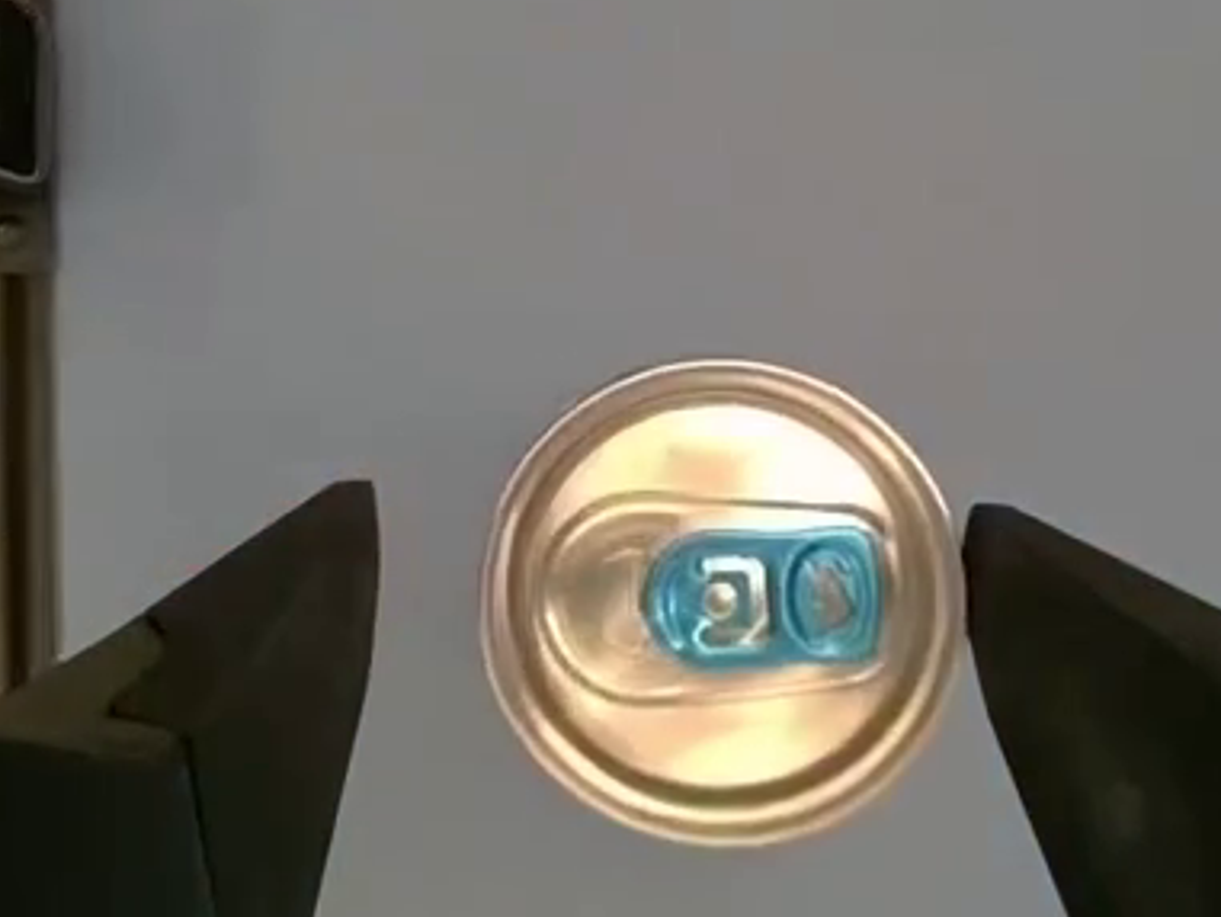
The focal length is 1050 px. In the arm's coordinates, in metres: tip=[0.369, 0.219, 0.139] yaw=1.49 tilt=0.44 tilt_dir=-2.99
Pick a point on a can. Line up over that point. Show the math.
Can: pixel (722, 578)
Spot straight below the gripper: (685, 544)
Offset right in the image: about 0.004 m
Offset up in the image: about -0.004 m
Image right, in the arm's axes = (cos(yaw), sin(yaw)) = (cos(1.49), sin(1.49)) = (0.081, 0.997)
Image up, in the arm's axes = (-sin(yaw), cos(yaw)) = (-0.997, 0.081)
Move = offset right * image right + offset up * image up = 0.004 * (0.081, 0.997) + (-0.004) * (-0.997, 0.081) = (0.004, 0.004) m
Goal = tip + move = (0.369, 0.219) + (0.004, 0.004) = (0.373, 0.223) m
Length of the move = sqrt(0.004^2 + 0.004^2) = 0.006 m
Lined up before moving (within 0.02 m)? 0.006 < 0.02, so yes
